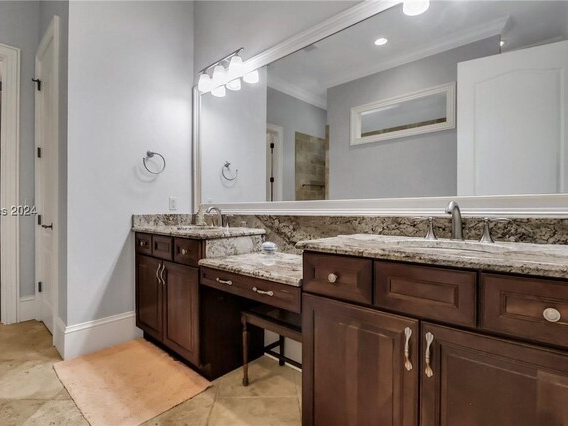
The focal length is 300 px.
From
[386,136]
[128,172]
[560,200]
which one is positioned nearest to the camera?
[560,200]

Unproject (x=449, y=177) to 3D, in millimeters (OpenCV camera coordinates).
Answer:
(817, -176, 1519)

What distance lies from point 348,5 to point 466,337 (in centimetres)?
185

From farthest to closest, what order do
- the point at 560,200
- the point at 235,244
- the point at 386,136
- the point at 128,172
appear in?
the point at 128,172 > the point at 235,244 > the point at 386,136 > the point at 560,200

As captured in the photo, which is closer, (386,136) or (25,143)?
(386,136)

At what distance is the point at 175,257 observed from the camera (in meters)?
2.05

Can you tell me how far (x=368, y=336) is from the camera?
3.79ft

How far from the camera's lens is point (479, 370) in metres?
0.94

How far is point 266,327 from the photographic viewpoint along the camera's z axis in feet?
5.49

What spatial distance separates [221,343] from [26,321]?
2234mm

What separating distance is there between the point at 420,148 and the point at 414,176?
0.49ft

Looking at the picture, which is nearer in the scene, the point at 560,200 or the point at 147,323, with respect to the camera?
the point at 560,200

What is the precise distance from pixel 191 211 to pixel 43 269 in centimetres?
150

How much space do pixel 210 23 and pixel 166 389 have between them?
2.91 metres

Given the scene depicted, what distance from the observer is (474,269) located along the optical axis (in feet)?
3.08

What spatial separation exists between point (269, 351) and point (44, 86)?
303cm

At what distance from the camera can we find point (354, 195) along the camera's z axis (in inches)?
72.5

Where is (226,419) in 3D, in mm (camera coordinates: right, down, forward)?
(-298, 1068, 1571)

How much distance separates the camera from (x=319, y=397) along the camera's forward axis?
1307mm

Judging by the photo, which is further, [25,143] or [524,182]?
[25,143]

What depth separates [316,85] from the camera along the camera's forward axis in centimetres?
202

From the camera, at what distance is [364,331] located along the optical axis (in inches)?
45.8

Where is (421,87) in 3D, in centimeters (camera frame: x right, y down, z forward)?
(72, -66, 162)
